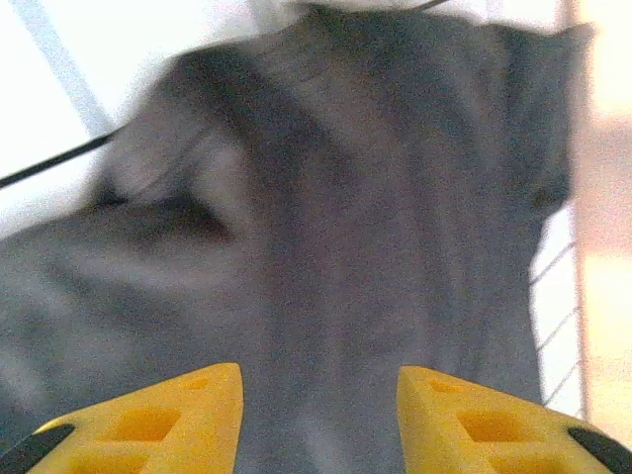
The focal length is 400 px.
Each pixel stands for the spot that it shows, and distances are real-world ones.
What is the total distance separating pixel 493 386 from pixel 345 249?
27.6cm

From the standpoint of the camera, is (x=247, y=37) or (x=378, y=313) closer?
(x=247, y=37)

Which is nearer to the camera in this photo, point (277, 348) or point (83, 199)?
point (83, 199)

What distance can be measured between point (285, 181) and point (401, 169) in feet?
0.314

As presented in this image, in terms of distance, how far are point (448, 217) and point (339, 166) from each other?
0.122 m

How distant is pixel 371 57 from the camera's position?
0.250m

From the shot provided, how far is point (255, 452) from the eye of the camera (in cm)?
25.6

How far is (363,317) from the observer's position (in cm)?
29.0

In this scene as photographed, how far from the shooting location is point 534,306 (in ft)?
1.447

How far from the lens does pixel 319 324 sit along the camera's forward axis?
0.876 ft

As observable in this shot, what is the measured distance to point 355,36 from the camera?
24.0 cm

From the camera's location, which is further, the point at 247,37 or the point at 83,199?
the point at 247,37

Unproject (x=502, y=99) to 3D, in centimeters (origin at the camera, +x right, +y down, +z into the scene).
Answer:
(15.6, -11.5, 33.5)

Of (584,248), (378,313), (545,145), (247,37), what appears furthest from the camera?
(584,248)

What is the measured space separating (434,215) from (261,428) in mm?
198

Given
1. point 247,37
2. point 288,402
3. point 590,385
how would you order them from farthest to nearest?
point 590,385 → point 288,402 → point 247,37

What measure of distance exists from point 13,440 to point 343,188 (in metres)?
0.212

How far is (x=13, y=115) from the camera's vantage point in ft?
0.513

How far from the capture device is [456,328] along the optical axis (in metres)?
0.363

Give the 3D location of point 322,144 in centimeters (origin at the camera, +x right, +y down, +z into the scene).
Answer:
(0.4, -5.6, 24.2)

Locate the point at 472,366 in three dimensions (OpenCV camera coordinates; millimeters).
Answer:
(154, 127, 391)

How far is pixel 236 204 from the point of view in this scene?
0.711ft

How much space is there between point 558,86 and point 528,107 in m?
0.055
